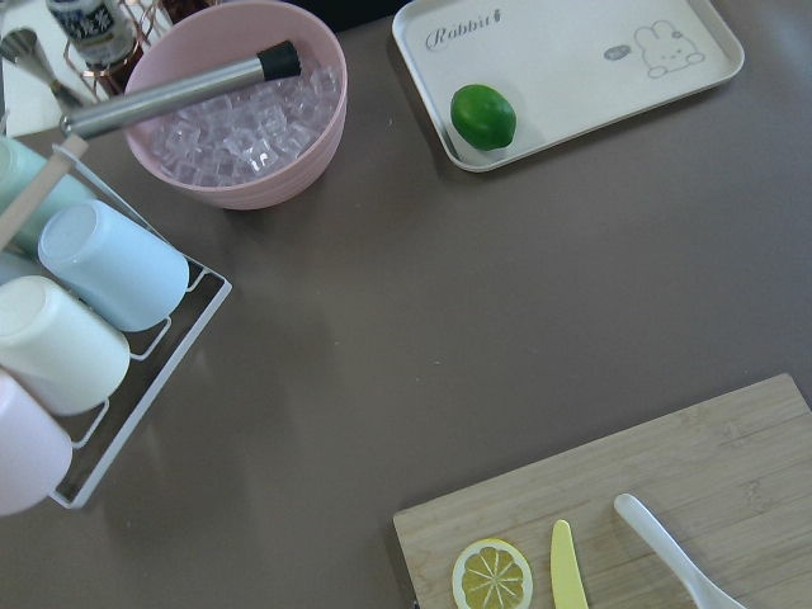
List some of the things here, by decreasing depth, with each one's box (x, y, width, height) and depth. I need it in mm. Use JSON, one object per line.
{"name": "white rabbit tray", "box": [392, 0, 351, 171], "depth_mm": 599}
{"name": "glass bottle", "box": [46, 0, 91, 70], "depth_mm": 565}
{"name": "pink bowl", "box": [124, 0, 224, 209], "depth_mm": 560}
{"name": "green lime", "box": [450, 84, 66, 66], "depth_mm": 536}
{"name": "metal muddler", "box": [60, 41, 241, 97], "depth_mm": 533}
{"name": "white cup rack", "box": [51, 145, 180, 364], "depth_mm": 510}
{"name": "wooden cutting board", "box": [395, 374, 417, 235], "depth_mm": 438}
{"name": "lemon slice", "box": [452, 538, 81, 71], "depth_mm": 426}
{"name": "pastel plastic cup", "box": [38, 199, 151, 132], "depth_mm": 420}
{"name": "pastel plastic cup", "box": [0, 136, 93, 119], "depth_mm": 418}
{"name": "yellow knife", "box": [551, 520, 38, 89], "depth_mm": 417}
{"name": "white spoon", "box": [614, 494, 132, 115], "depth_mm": 411}
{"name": "pastel plastic cup", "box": [0, 275, 131, 141], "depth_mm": 403}
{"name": "pastel plastic cup", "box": [0, 369, 72, 146], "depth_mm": 398}

